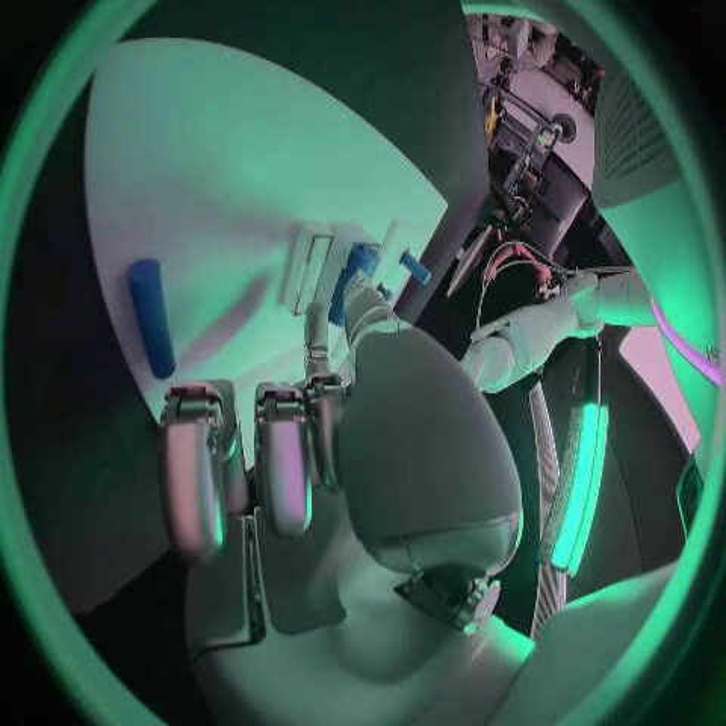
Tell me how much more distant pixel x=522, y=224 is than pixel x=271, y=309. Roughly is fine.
Around 33 centimetres, I think.
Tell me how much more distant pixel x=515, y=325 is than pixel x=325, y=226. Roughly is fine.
Around 20 centimetres, I think.
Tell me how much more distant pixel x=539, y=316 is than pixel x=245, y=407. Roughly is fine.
Around 14 centimetres, I think.
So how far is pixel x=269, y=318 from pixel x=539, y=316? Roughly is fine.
Around 49 centimetres, point to point.
